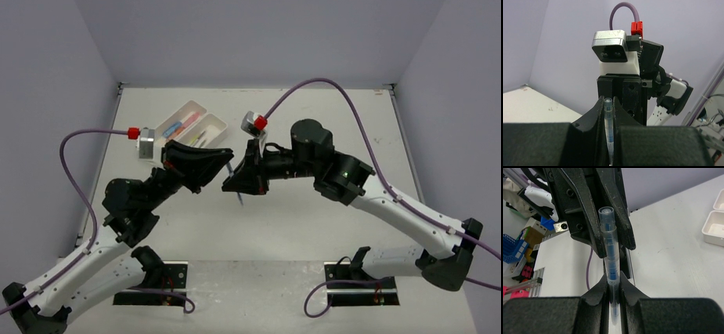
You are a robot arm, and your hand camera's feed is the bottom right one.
Query: What's the distance from my viewpoint to the pen near 610,258?
a) 4.3 cm b) 9.0 cm
Result: b
Query: Which is farther away in this picture, point 682,207 or point 610,234?
a) point 682,207 b) point 610,234
Result: a
Query: Report the depth value at point 521,218.
a) 249.9 cm b) 543.0 cm
Result: a
Query: Depth-wise, point 586,267 or point 579,210: which comes first?
a) point 579,210 b) point 586,267
Result: a
Query: Work out how far point 550,208 is from the camera's viewpoint.
a) 70.6 cm b) 37.7 cm
Result: b
Query: Can you measure point 610,234 to the pen near 610,258?
Result: 1.6 cm.
